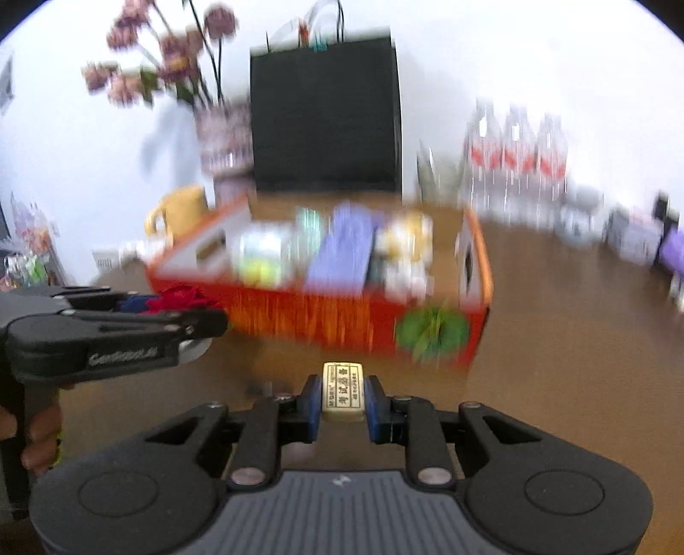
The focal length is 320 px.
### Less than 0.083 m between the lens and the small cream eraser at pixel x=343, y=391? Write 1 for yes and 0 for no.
0

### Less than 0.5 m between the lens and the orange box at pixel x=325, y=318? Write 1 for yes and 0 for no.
1

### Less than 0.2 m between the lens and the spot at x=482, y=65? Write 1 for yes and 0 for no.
0

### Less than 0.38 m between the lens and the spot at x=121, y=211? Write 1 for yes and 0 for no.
0

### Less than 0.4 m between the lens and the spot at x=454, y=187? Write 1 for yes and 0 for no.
0

